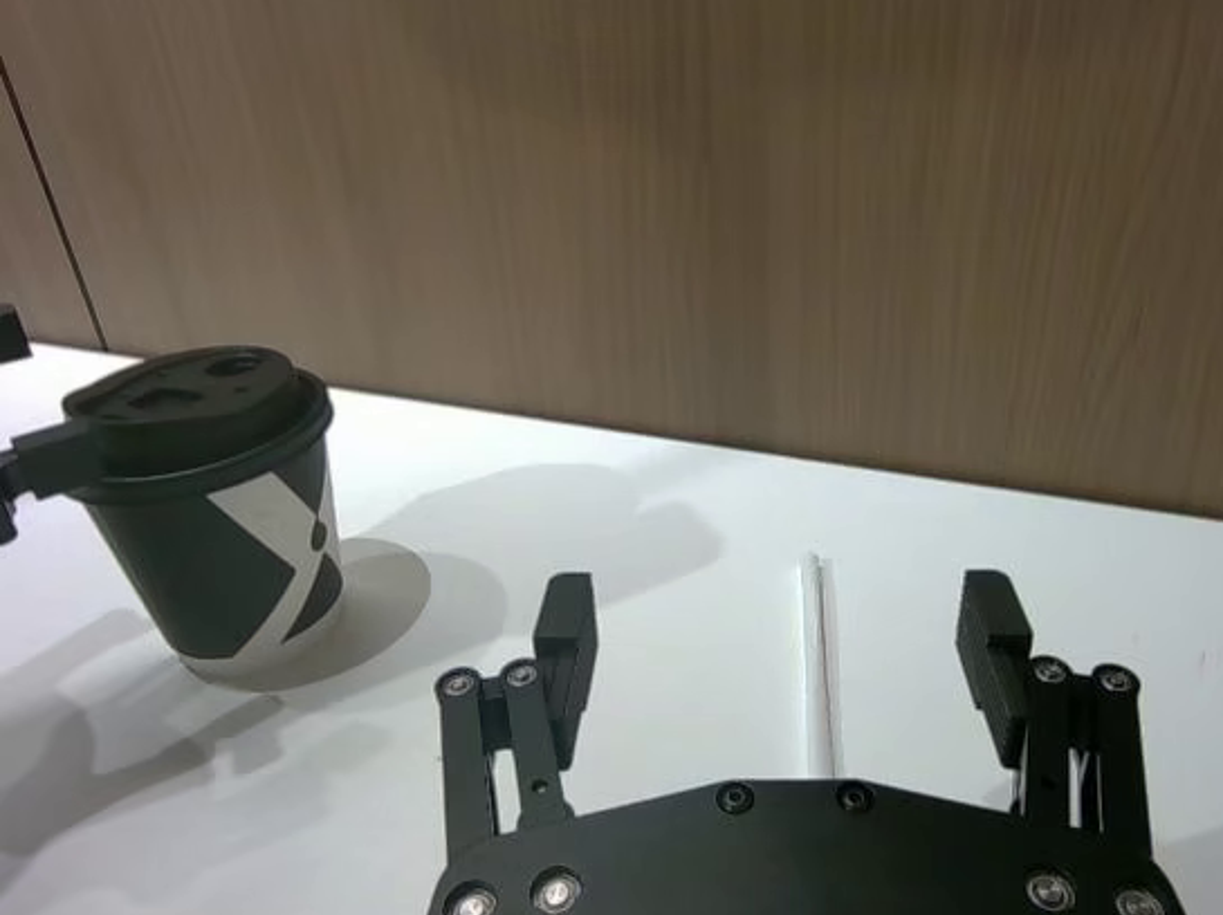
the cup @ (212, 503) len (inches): 4.8
